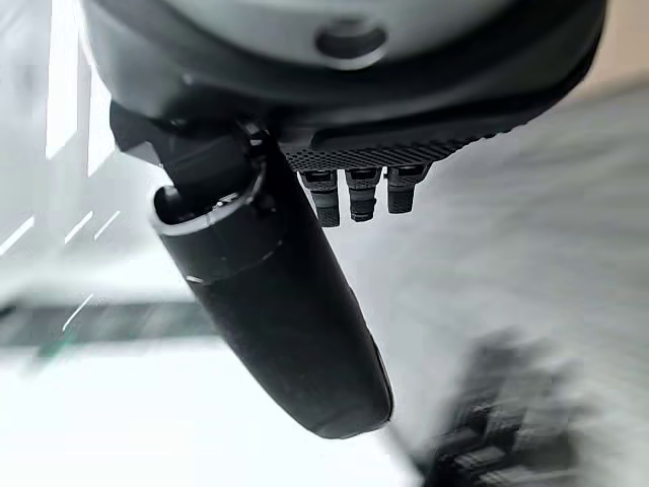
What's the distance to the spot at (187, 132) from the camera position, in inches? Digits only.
2.1
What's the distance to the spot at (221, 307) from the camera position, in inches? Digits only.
2.6
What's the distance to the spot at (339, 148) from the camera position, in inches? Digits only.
2.8
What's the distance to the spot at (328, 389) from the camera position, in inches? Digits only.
3.3
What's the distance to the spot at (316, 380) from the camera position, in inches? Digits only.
3.2
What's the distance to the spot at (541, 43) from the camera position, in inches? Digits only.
2.0
